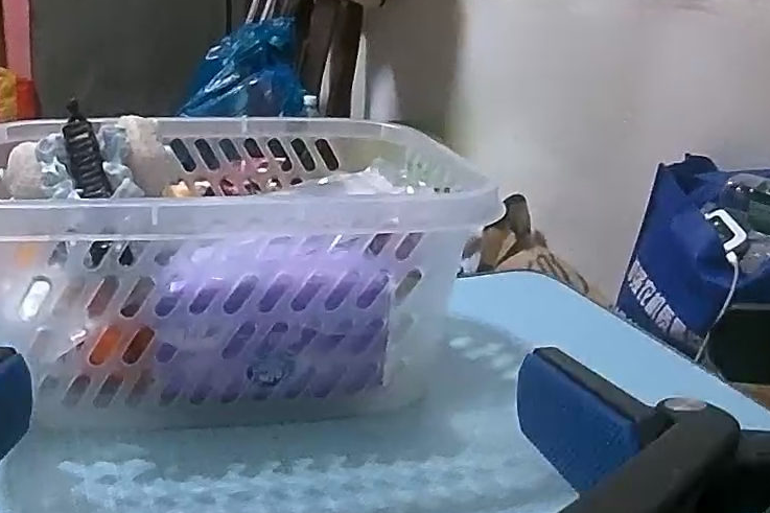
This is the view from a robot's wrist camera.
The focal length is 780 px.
Operator: Relative to the blue bag near (702, 263), is the purple pack on the left or the right in the image?
Robot: Left
Operator: Robot gripper fingers open to 0.06 meters: is the purple pack too wide to fit between them?
Robot: Yes
Operator: Does moving the purple pack to where the blue bag near (702, 263) is mean moving it farther from the camera or closer to the camera?
Robot: Farther
